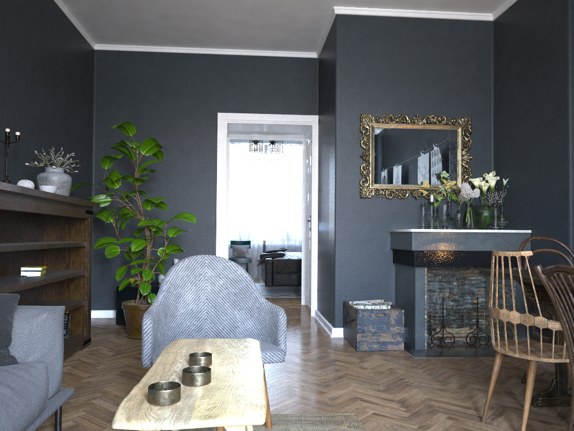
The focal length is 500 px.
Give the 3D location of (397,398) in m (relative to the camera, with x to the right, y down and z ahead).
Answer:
(0.62, 0.98, 2.80)

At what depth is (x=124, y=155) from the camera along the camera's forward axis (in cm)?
550

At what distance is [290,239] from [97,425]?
7877mm

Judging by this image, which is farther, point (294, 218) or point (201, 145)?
point (294, 218)

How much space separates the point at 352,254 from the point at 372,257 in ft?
0.62

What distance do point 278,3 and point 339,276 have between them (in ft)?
8.28

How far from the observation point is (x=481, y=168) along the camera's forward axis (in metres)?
4.65

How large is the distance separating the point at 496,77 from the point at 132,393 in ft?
14.8

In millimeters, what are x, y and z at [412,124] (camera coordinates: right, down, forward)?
(1157, -910, 4570)

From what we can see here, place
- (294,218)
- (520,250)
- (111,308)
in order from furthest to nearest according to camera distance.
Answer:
(294,218), (111,308), (520,250)

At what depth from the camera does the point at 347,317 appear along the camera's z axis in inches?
169

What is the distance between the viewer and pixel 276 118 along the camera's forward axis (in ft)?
18.4

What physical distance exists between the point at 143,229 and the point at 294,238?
18.7ft

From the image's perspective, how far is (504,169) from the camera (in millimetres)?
4458

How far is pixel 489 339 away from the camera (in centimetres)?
439

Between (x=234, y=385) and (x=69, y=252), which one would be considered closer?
(x=234, y=385)

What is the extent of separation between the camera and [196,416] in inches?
40.2

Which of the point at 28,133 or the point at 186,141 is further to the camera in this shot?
the point at 186,141

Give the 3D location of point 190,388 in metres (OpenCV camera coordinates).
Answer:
(-0.23, 0.39, 1.19)

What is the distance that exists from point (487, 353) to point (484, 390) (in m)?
1.00

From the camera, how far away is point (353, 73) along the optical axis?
180 inches

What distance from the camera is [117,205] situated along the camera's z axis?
18.0ft

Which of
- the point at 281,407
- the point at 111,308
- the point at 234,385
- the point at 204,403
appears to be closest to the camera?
the point at 204,403
